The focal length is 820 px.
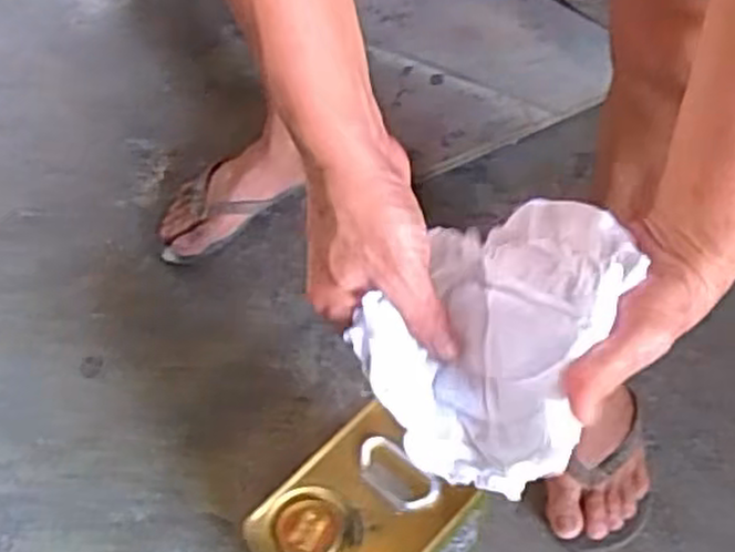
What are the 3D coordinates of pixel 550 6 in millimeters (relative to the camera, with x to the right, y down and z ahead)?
(290, -427, 1294)

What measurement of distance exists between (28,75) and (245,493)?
2.654 feet

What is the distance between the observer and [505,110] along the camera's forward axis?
3.811ft

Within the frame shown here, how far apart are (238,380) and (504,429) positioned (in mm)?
558

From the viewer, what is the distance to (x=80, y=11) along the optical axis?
138.7 cm

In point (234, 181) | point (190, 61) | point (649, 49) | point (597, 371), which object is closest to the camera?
point (597, 371)

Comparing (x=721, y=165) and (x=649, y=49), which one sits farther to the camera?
(x=649, y=49)

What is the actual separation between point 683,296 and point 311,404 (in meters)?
0.55

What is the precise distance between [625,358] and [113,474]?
2.159 feet

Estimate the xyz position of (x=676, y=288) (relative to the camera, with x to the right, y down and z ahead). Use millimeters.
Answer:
(156, 6, 411)

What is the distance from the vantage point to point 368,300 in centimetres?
43.4

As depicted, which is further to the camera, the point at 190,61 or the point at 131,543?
the point at 190,61

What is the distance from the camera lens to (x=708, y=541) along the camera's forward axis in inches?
31.50

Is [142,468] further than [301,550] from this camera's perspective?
Yes

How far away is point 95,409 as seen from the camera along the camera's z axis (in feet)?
3.06

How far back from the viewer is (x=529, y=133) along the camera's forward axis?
114.5cm

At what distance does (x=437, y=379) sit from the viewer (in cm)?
44.7

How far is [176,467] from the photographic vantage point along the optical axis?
2.886 ft

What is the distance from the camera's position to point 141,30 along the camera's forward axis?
1.33 m

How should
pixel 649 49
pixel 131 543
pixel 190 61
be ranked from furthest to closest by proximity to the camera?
pixel 190 61, pixel 131 543, pixel 649 49

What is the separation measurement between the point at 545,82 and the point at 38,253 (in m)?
0.74

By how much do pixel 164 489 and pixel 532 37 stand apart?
2.709 ft

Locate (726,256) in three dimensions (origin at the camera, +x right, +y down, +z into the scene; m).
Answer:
(0.187, -0.010, 0.424)
